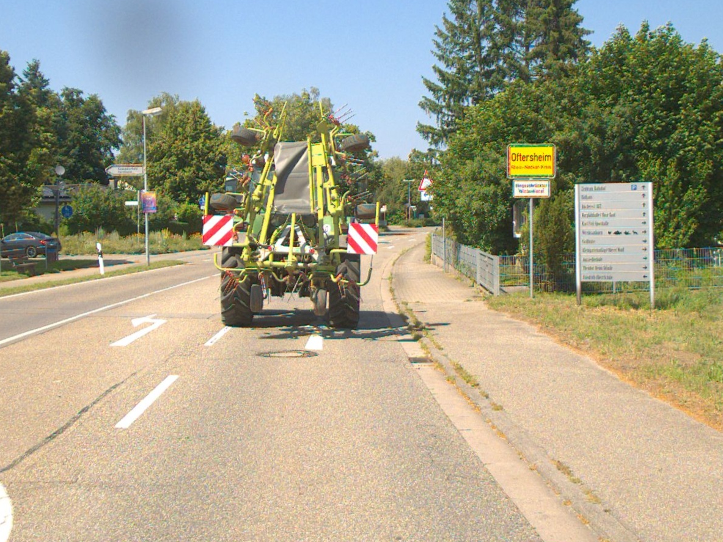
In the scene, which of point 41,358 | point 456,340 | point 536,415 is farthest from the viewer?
point 456,340

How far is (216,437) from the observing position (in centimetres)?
770

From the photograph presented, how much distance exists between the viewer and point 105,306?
20080mm

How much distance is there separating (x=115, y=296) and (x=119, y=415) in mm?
15303

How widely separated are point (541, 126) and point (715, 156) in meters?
4.51

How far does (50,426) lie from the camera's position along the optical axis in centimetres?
789

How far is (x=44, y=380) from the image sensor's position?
10.3 metres

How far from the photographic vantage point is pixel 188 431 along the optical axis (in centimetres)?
780

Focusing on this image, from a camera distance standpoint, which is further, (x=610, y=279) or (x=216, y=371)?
(x=610, y=279)

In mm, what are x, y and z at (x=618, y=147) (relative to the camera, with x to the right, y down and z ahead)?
(6386, -2933, 24768)

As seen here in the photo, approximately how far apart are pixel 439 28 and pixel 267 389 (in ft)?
203

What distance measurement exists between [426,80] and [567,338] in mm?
57648

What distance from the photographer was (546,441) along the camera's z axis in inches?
292

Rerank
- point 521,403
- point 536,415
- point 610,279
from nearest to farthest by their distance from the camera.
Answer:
point 536,415 → point 521,403 → point 610,279

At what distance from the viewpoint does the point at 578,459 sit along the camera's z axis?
6.87 m

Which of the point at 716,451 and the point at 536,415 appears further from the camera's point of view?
the point at 536,415

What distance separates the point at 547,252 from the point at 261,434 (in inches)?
591

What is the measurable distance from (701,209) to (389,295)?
8104 mm

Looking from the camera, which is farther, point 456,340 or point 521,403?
point 456,340

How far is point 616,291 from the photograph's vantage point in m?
22.0

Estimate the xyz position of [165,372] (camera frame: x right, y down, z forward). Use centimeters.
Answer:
(-219, 108, 1101)

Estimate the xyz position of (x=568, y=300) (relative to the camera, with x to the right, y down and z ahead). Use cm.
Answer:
(411, 56, 1984)

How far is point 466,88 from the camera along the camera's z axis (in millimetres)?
67443
